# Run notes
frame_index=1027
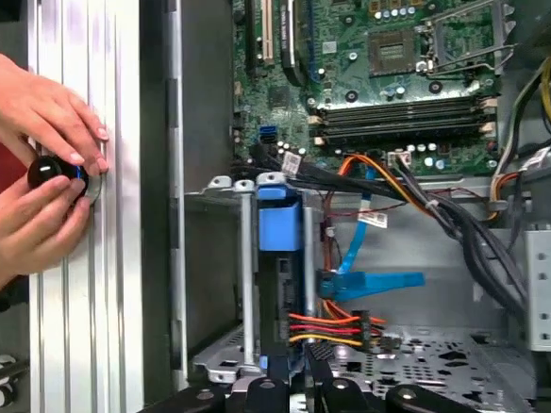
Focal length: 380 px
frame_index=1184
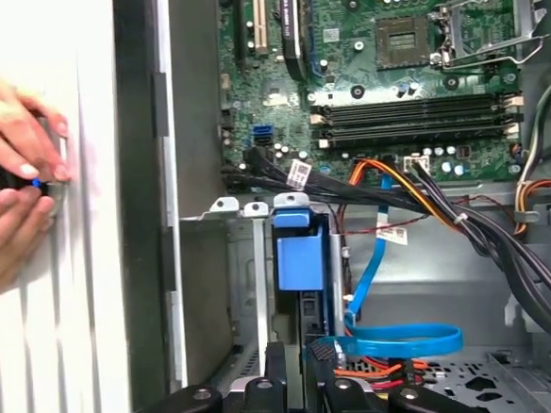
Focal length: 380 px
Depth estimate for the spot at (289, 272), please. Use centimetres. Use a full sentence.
From the lens, the spot at (289, 272) is about 18.3 cm away.
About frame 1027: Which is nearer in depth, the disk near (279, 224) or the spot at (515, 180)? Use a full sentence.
In the comparison between the disk near (279, 224) and the spot at (515, 180), the closer to the camera is the disk near (279, 224).
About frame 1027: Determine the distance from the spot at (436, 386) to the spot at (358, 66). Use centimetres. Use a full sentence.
The vector from the spot at (436, 386) to the spot at (358, 66) has a length of 28.0 cm.
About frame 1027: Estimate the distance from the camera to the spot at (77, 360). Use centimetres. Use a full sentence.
Relative to the camera, the spot at (77, 360) sits at a depth of 44.6 cm.
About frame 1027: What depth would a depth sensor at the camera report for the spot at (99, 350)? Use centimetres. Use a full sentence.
The distance between the lens and the spot at (99, 350) is 44.0 cm.
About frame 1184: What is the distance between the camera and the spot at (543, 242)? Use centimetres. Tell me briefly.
The depth at the spot at (543, 242) is 24.8 cm.
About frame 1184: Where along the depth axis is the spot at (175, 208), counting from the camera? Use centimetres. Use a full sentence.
The estimated depth of the spot at (175, 208) from the camera is 18.4 cm.
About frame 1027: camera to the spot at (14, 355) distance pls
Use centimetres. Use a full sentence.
The estimated depth of the spot at (14, 355) from the camera is 153.1 cm.
